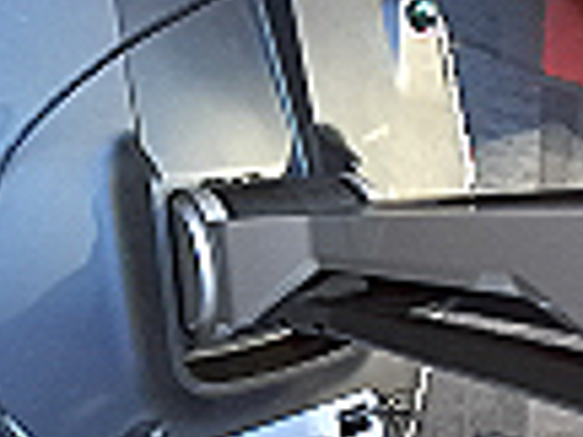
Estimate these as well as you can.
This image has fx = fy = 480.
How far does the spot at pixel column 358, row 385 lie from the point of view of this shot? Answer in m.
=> 0.509 metres.
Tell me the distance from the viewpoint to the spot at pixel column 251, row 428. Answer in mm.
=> 439 millimetres.
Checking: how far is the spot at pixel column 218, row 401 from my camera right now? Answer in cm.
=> 42.4 centimetres.
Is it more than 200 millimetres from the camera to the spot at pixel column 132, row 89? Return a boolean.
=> True
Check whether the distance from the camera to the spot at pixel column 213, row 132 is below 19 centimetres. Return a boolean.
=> False
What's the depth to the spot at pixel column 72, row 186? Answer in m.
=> 0.366 metres.
